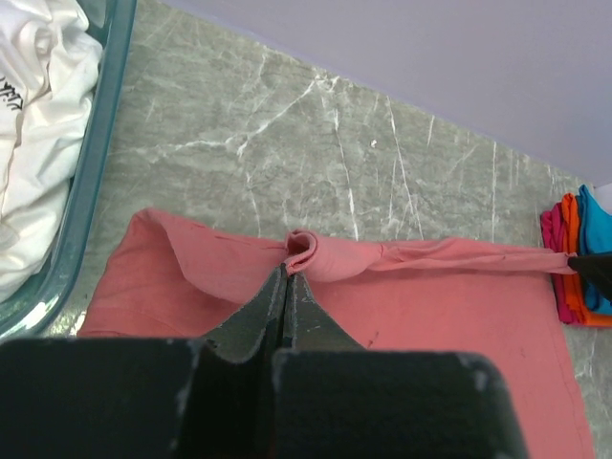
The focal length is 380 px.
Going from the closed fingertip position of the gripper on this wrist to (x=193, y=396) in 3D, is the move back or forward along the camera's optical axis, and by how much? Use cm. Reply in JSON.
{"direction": "back", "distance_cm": 11.3}

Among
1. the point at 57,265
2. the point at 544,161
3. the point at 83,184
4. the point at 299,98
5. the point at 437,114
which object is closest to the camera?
the point at 57,265

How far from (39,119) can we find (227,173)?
0.534 feet

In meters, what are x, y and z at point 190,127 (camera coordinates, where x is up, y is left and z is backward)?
(0.106, 0.115, -0.378)

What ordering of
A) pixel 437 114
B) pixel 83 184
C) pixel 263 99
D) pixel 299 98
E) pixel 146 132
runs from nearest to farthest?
pixel 83 184, pixel 146 132, pixel 263 99, pixel 299 98, pixel 437 114

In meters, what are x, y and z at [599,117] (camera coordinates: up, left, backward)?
(0.183, -0.469, -0.590)

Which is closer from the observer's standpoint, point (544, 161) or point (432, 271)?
point (432, 271)

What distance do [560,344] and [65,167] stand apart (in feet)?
2.231

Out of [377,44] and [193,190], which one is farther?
[377,44]

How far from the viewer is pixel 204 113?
0.390m

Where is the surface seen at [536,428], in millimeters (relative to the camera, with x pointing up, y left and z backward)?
(-262, -309, -492)

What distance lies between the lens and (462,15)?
16.54 inches

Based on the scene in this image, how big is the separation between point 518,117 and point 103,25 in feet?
1.925

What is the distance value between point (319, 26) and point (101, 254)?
13.72 inches

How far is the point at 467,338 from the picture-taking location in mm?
477

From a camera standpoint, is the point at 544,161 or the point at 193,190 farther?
the point at 544,161

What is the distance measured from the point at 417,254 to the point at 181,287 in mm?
265

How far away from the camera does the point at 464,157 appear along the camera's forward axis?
59.2 centimetres

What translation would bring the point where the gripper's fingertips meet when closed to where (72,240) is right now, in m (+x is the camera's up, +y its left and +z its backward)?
(0.012, 0.136, -0.077)

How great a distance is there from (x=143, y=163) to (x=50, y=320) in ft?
0.581

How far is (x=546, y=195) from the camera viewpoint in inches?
27.03

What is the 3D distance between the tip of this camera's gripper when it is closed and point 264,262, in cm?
17.6

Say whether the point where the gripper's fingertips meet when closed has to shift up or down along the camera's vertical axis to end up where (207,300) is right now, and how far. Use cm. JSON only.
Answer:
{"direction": "down", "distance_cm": 4.3}

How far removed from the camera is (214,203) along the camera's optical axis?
36.7 centimetres

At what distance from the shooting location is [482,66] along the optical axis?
0.494m

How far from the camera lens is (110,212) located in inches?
12.53

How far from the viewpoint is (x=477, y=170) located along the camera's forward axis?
0.599 metres
